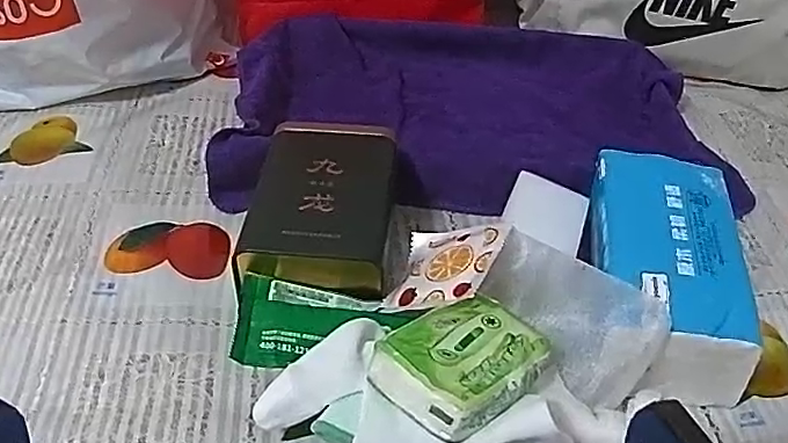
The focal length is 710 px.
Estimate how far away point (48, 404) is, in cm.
36.0
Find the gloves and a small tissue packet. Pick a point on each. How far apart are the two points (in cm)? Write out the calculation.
Gloves: pixel (400, 440), depth ≈ 29.8 cm
Small tissue packet: pixel (462, 364), depth ≈ 30.1 cm
Difference in the image plane ≈ 4.3 cm
Depth difference = 30.1 − 29.8 = 0.3 cm
Straight-line distance = √(difference in the image plane² + depth difference²) = √(4.3² + 0.3²) = 4.3 cm
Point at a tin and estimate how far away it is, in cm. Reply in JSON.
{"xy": [325, 208], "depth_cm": 38.5}
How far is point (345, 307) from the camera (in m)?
0.366
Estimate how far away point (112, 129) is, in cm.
56.3
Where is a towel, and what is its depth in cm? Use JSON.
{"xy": [457, 103], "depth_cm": 57.6}
